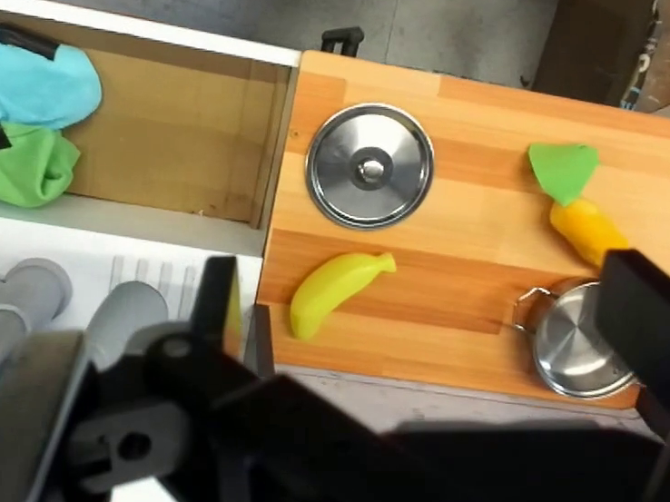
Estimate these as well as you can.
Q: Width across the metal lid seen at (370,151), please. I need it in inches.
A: Something like 3.8 inches.
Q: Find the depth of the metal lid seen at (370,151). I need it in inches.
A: Roughly 19.7 inches.
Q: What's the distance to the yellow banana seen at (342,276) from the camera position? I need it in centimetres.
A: Looks like 50.2 centimetres.
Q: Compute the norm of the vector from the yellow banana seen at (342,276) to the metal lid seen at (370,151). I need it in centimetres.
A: My estimate is 9.7 centimetres.
